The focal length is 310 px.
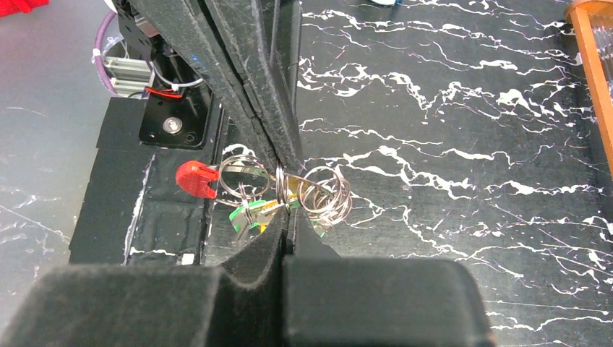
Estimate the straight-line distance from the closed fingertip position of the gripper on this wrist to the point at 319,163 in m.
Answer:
0.201

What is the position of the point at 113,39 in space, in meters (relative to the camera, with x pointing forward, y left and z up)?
(0.381, 0.237, 0.169)

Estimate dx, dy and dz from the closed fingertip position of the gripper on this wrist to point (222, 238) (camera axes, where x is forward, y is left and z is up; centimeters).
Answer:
(16.1, 7.6, -4.4)

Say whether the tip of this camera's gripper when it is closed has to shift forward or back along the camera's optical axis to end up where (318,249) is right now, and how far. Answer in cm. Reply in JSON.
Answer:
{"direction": "back", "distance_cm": 5.8}

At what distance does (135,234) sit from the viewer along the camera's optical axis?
304 mm

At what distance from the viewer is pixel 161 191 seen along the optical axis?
0.322m

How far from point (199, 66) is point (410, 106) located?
1.089ft

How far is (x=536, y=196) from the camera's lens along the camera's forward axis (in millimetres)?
356

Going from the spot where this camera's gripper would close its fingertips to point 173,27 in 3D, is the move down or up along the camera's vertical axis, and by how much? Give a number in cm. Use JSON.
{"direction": "up", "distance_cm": 6.1}

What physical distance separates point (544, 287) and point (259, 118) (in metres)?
0.363

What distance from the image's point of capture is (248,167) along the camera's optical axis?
335mm

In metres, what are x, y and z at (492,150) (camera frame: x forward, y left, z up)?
(0.372, -0.222, 0.031)

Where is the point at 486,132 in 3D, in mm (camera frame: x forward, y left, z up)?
(380, -220, 54)

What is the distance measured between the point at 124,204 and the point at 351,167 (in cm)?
23.8

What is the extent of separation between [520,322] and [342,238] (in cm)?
19.3

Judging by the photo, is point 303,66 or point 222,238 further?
point 303,66

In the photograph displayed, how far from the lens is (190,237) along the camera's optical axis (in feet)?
1.015

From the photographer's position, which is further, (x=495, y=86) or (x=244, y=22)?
(x=495, y=86)

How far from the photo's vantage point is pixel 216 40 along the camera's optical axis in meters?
0.095

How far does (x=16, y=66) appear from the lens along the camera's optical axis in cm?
35.6

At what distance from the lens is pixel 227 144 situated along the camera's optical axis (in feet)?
1.133

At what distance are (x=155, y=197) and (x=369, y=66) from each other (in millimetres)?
296

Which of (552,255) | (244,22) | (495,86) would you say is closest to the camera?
(244,22)

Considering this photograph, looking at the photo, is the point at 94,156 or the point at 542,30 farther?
the point at 542,30

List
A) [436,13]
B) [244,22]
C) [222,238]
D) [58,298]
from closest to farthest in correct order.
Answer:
1. [58,298]
2. [244,22]
3. [222,238]
4. [436,13]

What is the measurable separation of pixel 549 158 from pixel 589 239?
9.9 cm

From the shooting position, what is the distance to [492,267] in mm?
323
